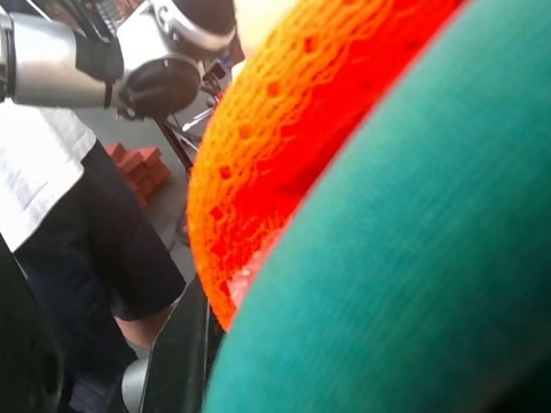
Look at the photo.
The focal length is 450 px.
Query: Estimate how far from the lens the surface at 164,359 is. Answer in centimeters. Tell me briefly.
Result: It's about 7.1 centimetres away.
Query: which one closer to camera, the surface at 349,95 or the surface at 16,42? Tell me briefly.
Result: It's the surface at 349,95.
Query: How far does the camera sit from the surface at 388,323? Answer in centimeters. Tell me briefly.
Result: Its depth is about 5.4 centimetres.
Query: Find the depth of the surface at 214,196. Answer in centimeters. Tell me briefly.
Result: I'd estimate 6.5 centimetres.
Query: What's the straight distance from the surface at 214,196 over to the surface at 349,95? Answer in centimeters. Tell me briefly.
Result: Just about 2.3 centimetres.
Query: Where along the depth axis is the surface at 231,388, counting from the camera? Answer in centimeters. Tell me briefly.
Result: I'd estimate 6.1 centimetres.
